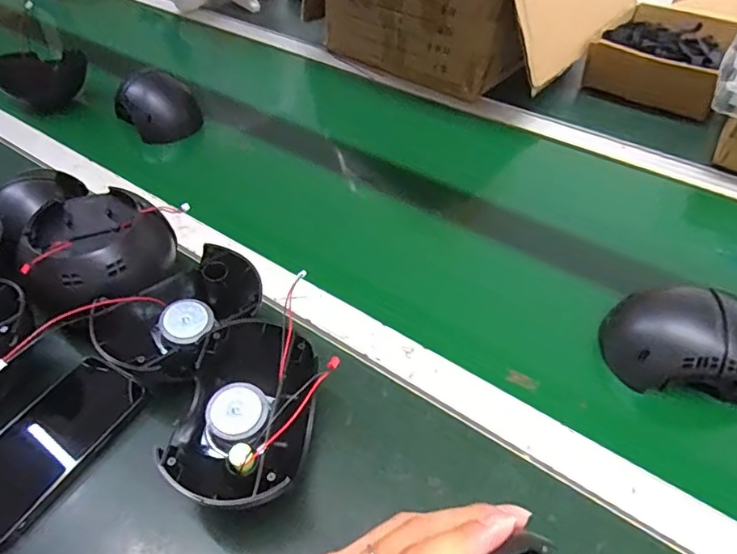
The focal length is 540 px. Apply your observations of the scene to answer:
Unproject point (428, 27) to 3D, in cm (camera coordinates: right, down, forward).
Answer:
(8.5, -35.8, 78.2)

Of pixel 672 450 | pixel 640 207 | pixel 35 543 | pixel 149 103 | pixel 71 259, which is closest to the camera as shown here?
pixel 35 543

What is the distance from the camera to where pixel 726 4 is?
1183 mm

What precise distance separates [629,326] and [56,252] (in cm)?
49.0

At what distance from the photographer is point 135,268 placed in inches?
17.49

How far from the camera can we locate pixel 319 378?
0.334m

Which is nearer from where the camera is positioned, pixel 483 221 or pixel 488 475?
pixel 488 475

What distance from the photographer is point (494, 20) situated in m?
0.740

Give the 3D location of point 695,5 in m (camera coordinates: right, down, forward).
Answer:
(0.703, -0.587, 1.219)

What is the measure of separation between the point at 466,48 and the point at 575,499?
1.977ft

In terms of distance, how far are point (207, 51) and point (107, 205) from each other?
0.768 meters

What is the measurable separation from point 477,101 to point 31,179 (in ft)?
1.943

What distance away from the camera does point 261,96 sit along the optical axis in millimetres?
1170

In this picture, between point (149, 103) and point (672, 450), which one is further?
point (672, 450)

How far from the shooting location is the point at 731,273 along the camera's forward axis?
80.5 centimetres

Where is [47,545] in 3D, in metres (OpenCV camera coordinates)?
(-0.220, 0.184, 0.350)

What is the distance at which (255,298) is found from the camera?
43.4 centimetres

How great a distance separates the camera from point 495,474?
0.397m

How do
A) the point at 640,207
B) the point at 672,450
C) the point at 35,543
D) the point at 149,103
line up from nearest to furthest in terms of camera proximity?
the point at 35,543
the point at 149,103
the point at 640,207
the point at 672,450

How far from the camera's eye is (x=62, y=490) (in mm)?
370

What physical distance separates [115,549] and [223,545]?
2.86 inches

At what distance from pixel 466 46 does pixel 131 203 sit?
1.700 ft
